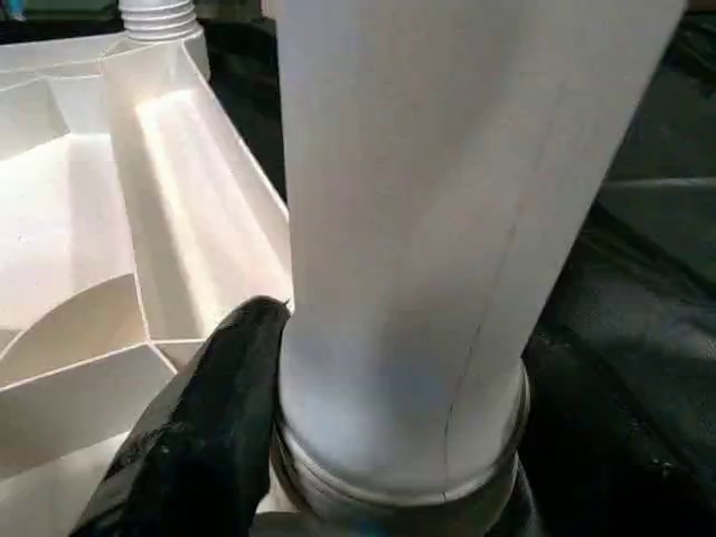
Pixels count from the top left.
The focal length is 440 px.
Work out how far the surface at (482,486) is from the surface at (337,480). Use millimeters. Reply in plain English. Straight line: 26 millimetres.
How far back from the lens is the surface at (223,463)? Use millimeters. Reply in plain English. Roughly 63 millimetres.
Compute the depth of the surface at (482,486) in camera coordinates. Use millimeters. Reply in plain English. Approximately 78 millimetres.
Depth to the surface at (131,496), please. Use millimeters. Reply in plain English. Around 53 millimetres.
From the camera's point of view, is the surface at (113,502) or the surface at (337,480) farther away? Reply in plain English. Farther: the surface at (337,480)
I want to know how far the surface at (430,458) is from the camera. Use millimeters. Reply in plain English. Estimated at 73 millimetres.
Under 34 millimetres from the camera, the surface at (330,470)? Nope
The surface at (223,463) is how far from the surface at (330,470)? Use millimeters. Reply in plain English. I get 21 millimetres.
